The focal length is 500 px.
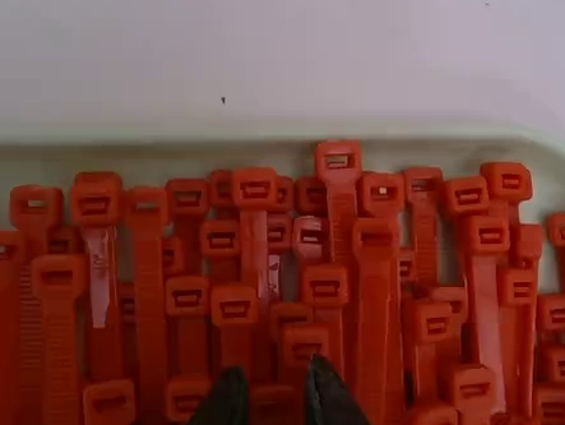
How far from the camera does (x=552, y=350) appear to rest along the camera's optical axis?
0.116 m

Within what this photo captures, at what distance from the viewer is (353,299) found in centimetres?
10.1

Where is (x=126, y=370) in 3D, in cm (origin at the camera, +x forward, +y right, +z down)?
(9.9, -3.1, 3.1)

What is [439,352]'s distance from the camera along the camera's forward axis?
0.349 feet

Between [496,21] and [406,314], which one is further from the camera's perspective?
[496,21]

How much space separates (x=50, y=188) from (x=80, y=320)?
0.027 metres

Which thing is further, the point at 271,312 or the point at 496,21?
the point at 496,21

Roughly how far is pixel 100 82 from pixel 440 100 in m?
0.084

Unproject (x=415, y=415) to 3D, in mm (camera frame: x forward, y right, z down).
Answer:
(99, 26, 40)

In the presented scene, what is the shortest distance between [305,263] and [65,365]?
51 mm

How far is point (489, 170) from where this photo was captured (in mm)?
113

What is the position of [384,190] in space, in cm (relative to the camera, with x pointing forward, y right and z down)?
(11.0, 2.2, -0.5)

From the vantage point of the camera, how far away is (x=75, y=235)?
99mm

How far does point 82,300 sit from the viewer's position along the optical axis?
0.322ft

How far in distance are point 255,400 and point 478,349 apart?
0.050 meters

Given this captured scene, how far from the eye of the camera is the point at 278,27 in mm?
123

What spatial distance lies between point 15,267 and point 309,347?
58 millimetres

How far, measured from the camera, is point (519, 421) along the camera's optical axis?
0.349 feet

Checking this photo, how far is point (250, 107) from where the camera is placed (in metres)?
0.119
